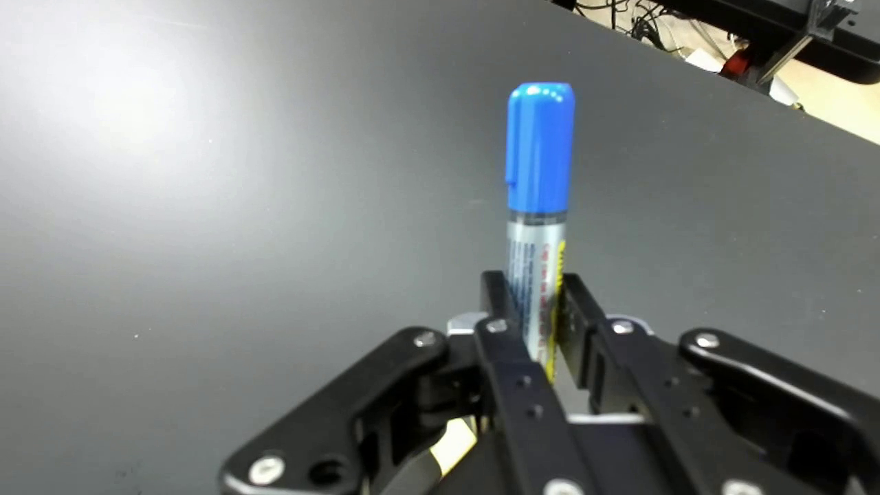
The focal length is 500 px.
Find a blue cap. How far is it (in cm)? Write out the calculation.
Position in the image: (542, 100)
Edge pixels: (536, 212), (542, 82)
Span in the image = √((542 - 536)² + (212 - 82)²) = 130 px
True span ≈ 3.6 cm
Distance = focal length · true span / span in the image = 500 · 3.6 / 130 = 13.8 cm
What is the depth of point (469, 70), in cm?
36.4
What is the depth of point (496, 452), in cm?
8.7
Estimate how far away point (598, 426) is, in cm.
9.5
